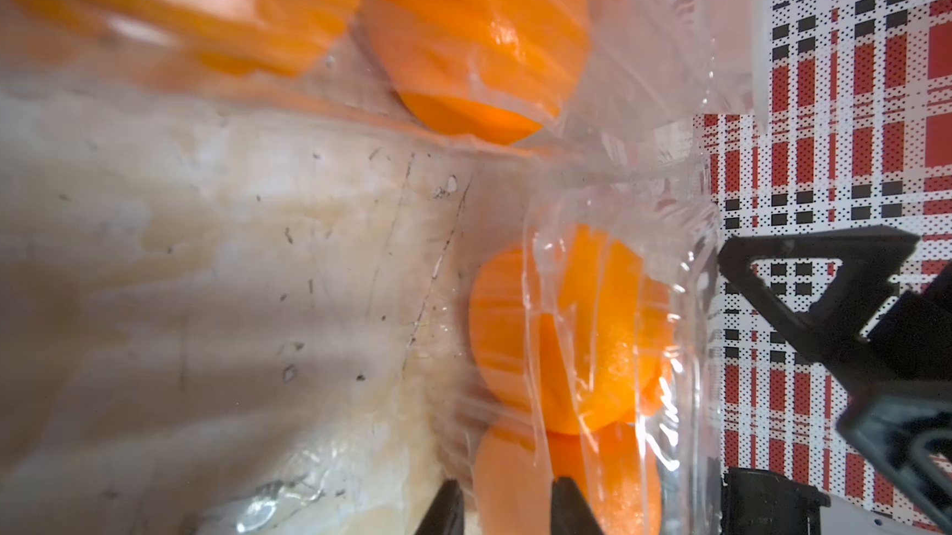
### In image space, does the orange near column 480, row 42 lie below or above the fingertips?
Above.

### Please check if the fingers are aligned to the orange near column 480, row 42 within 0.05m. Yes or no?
No.

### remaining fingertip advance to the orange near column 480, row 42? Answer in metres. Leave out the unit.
0.052

